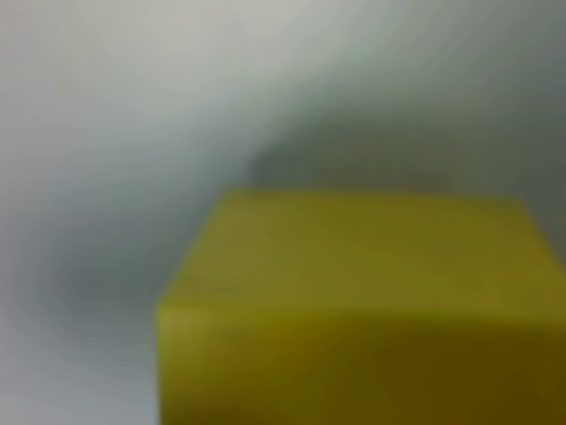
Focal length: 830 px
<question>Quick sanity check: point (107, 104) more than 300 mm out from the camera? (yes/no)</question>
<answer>no</answer>
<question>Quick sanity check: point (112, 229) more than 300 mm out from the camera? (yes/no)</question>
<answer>no</answer>
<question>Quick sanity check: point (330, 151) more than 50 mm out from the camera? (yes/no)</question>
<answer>yes</answer>
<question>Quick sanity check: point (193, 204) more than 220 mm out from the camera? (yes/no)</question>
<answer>no</answer>
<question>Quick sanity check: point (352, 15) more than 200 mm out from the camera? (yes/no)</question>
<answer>no</answer>
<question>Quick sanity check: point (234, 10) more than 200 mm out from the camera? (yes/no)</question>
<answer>no</answer>
